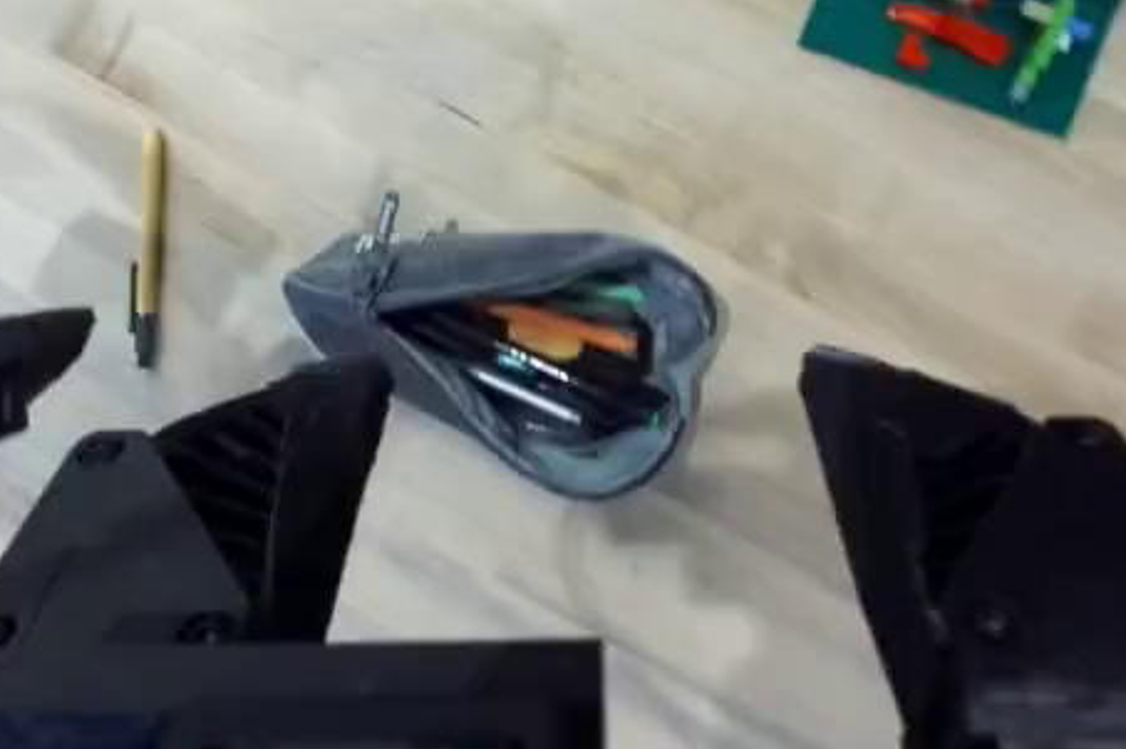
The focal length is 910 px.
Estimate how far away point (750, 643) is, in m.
0.502
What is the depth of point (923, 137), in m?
0.517
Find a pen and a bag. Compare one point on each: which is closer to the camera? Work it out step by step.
Pen: at (150, 236), depth: about 54.4 cm
Bag: at (517, 360), depth: about 48.6 cm
Compare the depths: 48.6 < 54.4
Closer to the camera: bag
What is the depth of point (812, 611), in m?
0.500
